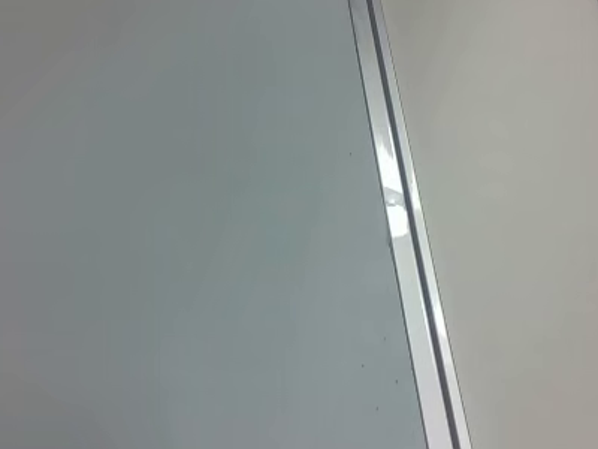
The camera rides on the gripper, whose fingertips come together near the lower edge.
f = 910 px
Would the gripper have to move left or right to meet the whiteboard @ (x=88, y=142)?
left

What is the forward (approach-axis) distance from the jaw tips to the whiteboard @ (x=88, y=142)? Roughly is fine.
35cm

